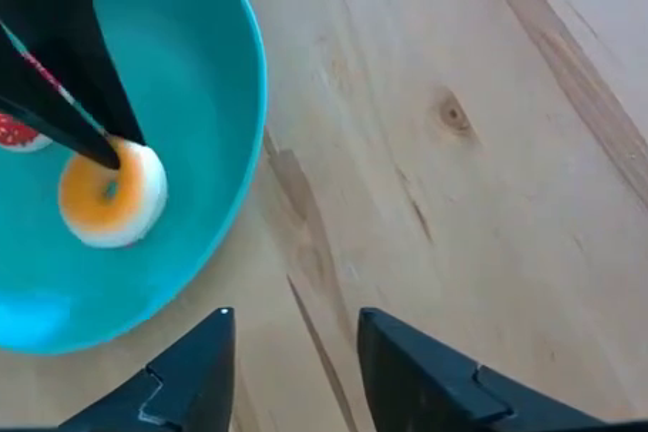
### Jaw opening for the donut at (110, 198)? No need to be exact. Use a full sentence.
The real-world width of the donut at (110, 198) is close to 4 cm.

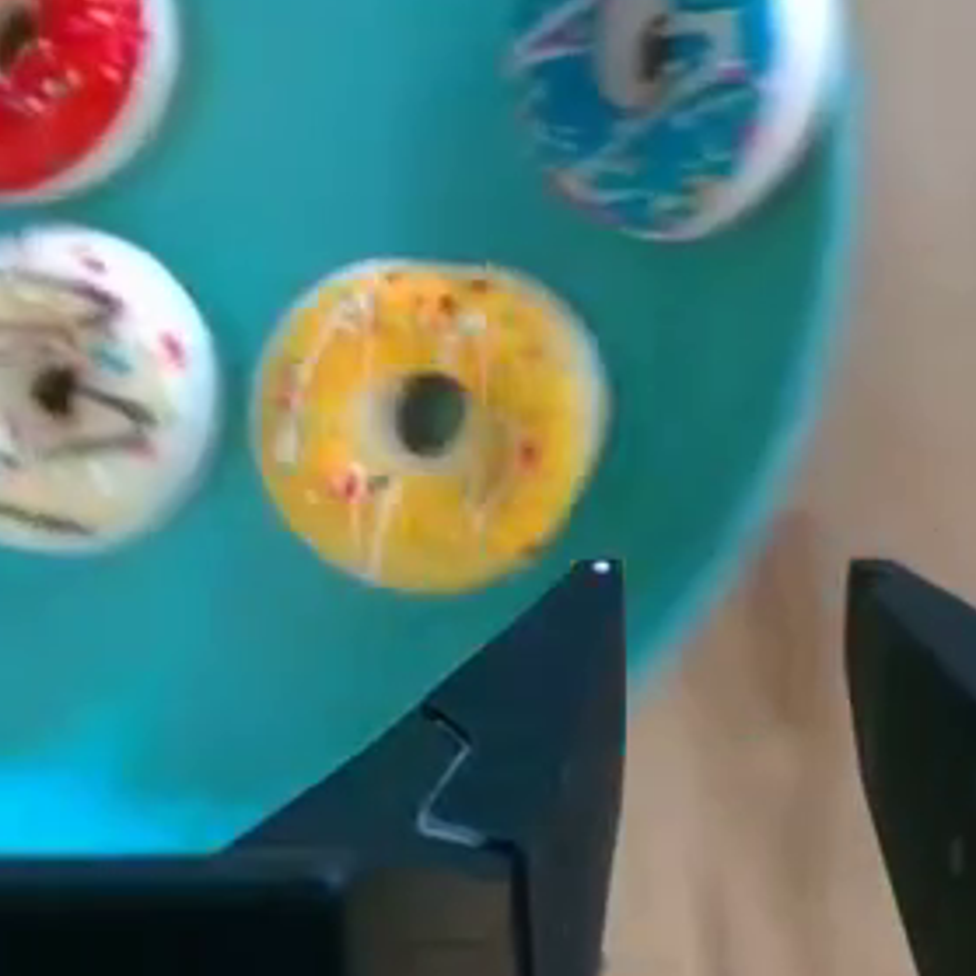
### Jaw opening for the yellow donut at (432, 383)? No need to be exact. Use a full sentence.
The real-world width of the yellow donut at (432, 383) is close to 5 cm.

